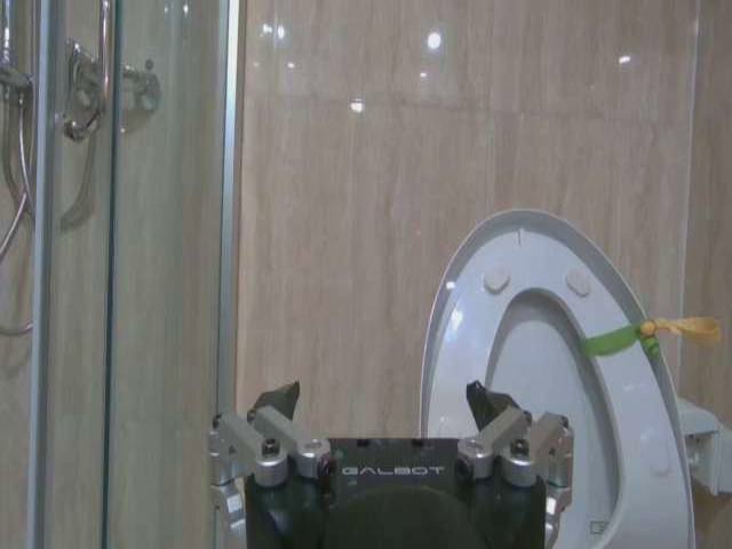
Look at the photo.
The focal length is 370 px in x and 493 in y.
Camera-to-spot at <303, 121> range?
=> 87.0 centimetres
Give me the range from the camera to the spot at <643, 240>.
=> 87.0 centimetres
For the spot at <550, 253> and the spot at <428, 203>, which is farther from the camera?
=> the spot at <428, 203>
